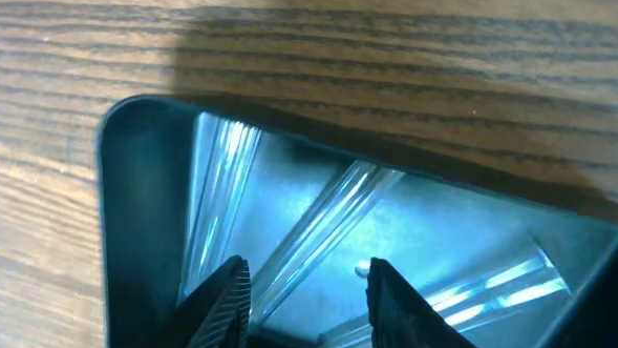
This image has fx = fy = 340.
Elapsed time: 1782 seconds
[request] Are the camera and the test tubes seen at (324, 217) less than 10 centimeters apart? Write 1 for yes and 0 for no.
[reply] 0
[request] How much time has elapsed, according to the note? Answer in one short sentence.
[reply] The elapsed time is 1782 seconds.
[request] How far is the black tray seen at (130, 242) from where the picture was taken?
[reply] 12.9 centimeters
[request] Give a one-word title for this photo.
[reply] Tubes
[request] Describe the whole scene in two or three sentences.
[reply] A dark, open container with rounded corners sits on a wooden surface with a visible grain. Several clear, tube-shaped objects lie inside it at different angles. Two black gripper fingers reach in from the bottom edge of the picture.
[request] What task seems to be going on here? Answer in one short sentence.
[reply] A gripper seems to be picking up or placing clear tubes in a dark container.
[request] What is the direct line distance between the test tubes seen at (324, 217) and the black tray seen at (130, 242)?
[reply] 7.7 centimeters
